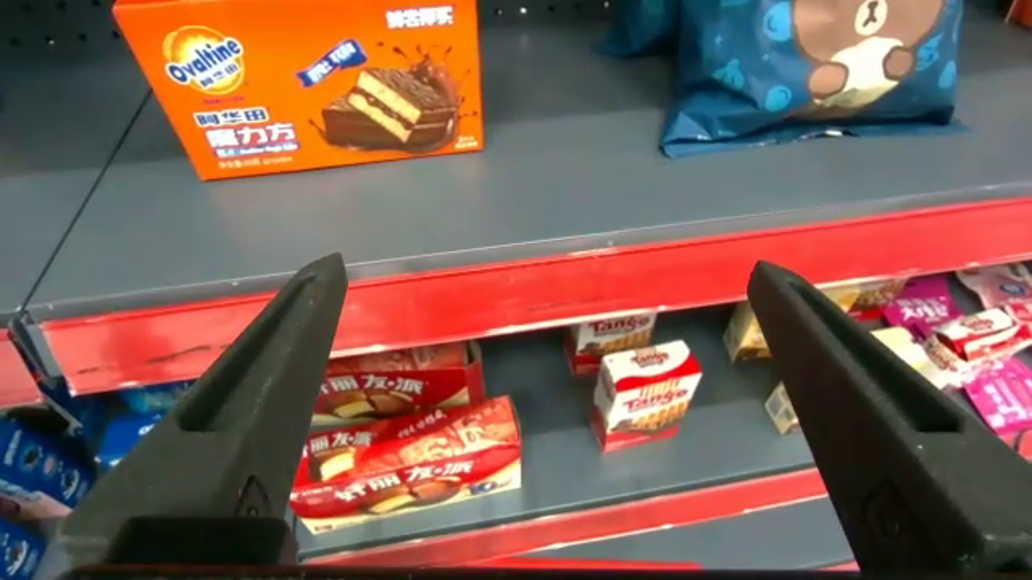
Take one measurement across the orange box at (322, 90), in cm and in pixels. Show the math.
Real span ≈ 18.3 cm
Endpoints: (153, 90), (479, 90)
Span in the image = 479 − 153 = 326 px
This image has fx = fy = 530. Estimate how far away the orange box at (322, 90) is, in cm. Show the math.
Distance = focal length × real span / span in the image = 530 × 18.3 / 326 = 29.8 cm
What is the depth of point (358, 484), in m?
0.535
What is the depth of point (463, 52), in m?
0.317
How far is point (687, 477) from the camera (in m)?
0.638
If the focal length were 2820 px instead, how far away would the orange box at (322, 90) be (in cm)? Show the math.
Distance = focal length × real span / span in the image = 2820 × 18.3 / 326 = 158.3 cm
